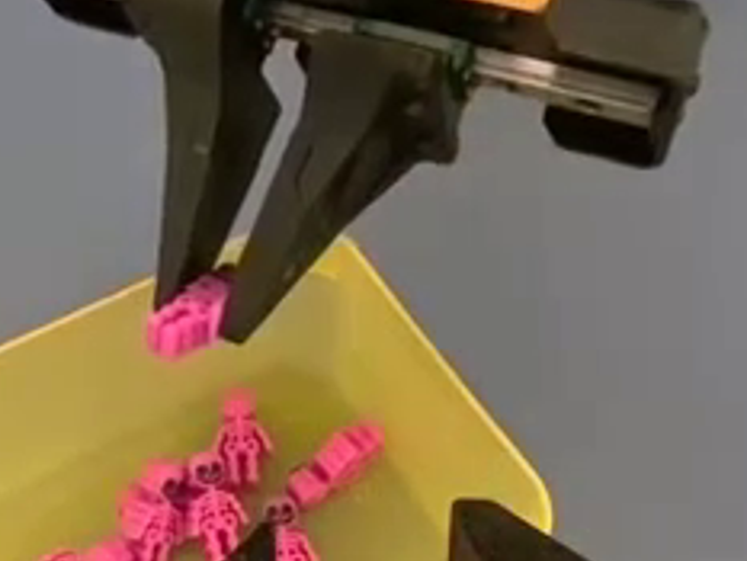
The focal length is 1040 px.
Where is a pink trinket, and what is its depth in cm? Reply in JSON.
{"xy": [187, 322], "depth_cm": 25.4}
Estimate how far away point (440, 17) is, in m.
0.24
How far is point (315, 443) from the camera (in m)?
0.34
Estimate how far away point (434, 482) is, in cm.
31.4
